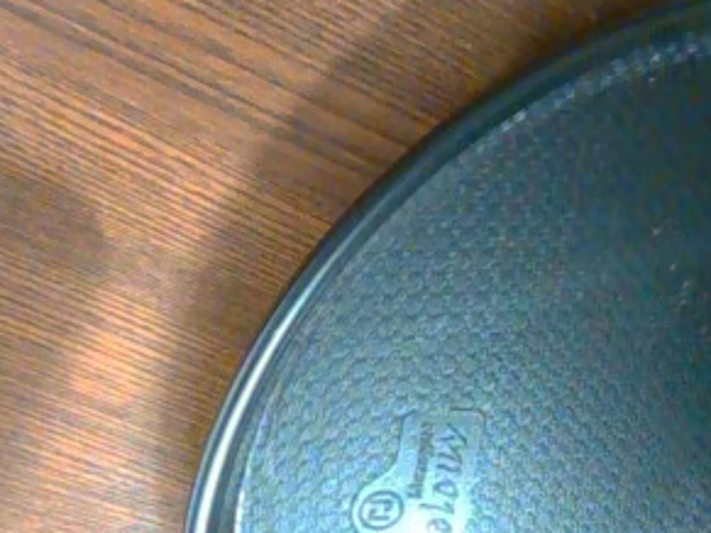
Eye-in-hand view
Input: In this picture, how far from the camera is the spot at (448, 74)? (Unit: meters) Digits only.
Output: 0.209
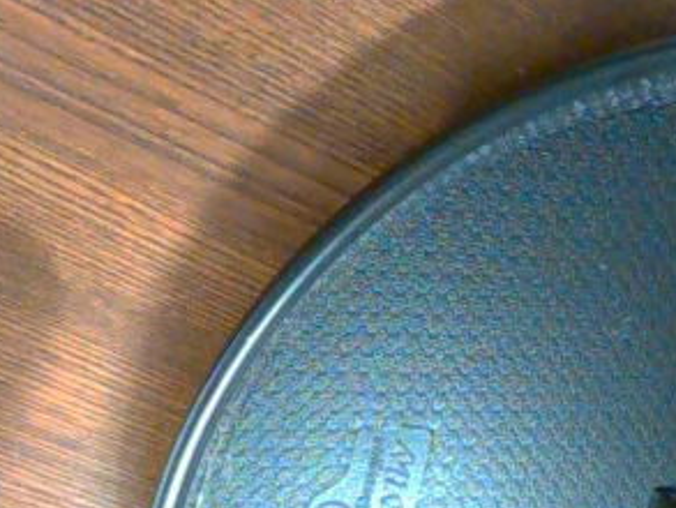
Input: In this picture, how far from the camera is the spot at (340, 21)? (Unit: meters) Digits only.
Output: 0.202
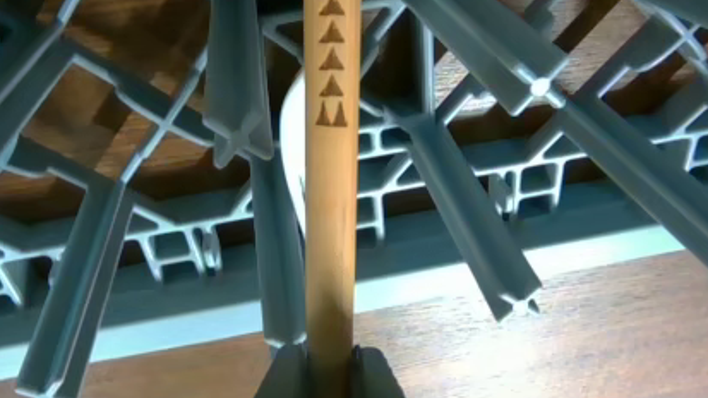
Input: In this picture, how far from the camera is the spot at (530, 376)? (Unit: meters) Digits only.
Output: 0.303
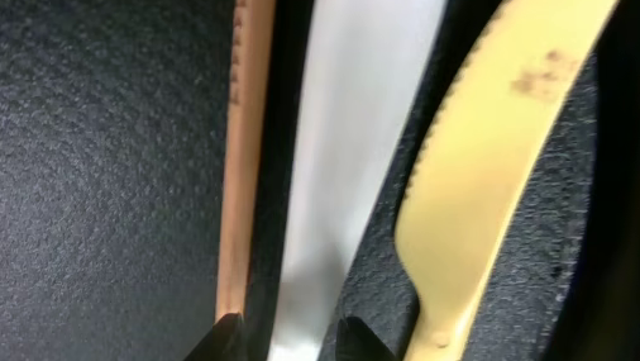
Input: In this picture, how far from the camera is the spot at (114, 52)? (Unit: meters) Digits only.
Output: 0.091
